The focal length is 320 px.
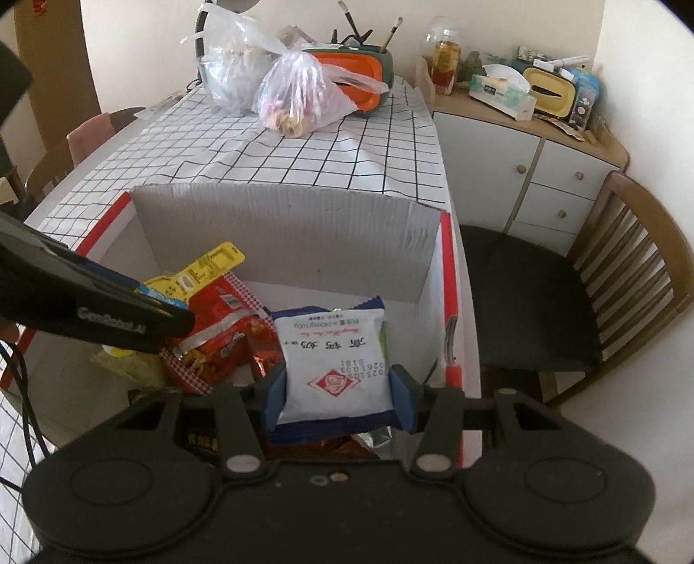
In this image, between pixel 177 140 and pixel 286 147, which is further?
pixel 177 140

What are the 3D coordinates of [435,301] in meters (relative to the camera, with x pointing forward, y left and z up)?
(0.202, -0.060, -0.004)

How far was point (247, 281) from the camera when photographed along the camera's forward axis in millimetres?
307

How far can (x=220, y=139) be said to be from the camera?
52.8cm

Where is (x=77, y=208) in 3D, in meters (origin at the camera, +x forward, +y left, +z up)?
(0.409, 0.463, 0.154)

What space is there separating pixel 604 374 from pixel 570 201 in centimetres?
47.8

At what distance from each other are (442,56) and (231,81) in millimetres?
505

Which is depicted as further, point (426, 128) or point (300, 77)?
point (426, 128)

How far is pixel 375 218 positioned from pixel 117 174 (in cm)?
52.9

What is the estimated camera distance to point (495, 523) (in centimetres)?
3.8

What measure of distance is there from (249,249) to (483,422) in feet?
0.80

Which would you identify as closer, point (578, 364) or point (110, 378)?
point (110, 378)

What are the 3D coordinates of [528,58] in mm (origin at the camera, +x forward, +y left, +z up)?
(660, -572, 723)

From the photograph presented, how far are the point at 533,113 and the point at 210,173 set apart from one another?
842 millimetres

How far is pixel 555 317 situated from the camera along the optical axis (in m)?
0.68

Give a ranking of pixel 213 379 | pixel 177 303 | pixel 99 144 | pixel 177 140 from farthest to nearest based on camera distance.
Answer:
pixel 99 144, pixel 177 140, pixel 213 379, pixel 177 303

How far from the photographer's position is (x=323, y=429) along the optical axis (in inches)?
5.12

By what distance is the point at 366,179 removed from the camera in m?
0.43

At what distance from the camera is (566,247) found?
82.7 cm

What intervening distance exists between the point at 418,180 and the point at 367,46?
355 mm

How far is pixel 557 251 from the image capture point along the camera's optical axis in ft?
2.79

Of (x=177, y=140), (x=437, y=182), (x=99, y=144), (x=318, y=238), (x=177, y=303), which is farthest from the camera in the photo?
(x=99, y=144)

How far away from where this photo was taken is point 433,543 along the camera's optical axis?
37 millimetres
